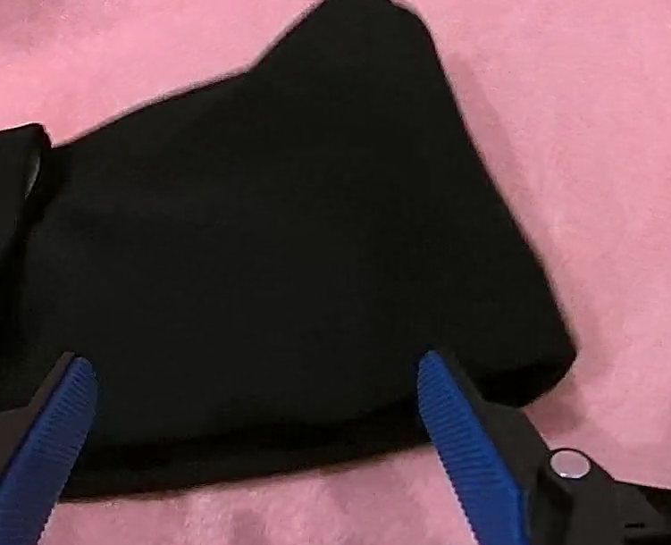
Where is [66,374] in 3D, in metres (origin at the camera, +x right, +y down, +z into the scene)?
(-0.052, 0.022, 0.099)

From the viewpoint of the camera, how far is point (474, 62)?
23.6cm

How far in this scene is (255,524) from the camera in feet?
0.537

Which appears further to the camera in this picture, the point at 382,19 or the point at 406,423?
the point at 382,19

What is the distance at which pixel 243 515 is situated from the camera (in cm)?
16.6

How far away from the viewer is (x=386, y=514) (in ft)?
0.507

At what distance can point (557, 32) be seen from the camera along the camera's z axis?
9.23 inches

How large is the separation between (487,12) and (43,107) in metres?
0.314

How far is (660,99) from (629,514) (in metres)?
0.192

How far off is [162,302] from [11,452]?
0.395ft

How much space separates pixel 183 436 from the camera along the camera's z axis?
0.553 ft

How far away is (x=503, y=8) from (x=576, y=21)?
40mm

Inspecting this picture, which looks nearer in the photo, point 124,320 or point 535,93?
point 124,320

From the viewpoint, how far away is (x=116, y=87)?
332 mm

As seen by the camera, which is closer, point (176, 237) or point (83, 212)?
point (176, 237)

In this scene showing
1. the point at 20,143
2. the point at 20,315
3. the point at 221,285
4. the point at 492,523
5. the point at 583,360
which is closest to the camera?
the point at 492,523

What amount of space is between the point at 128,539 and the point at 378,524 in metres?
0.090

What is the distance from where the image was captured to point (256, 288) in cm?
18.3

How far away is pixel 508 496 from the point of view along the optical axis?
0.078 metres

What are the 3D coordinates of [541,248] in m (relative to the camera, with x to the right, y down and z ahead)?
(0.072, -0.007, 0.182)

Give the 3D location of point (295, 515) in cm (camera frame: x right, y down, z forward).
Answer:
(-1.0, 7.7, 16.2)

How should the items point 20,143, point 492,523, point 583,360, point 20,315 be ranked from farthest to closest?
point 20,143
point 20,315
point 583,360
point 492,523

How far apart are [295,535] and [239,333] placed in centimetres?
6.9
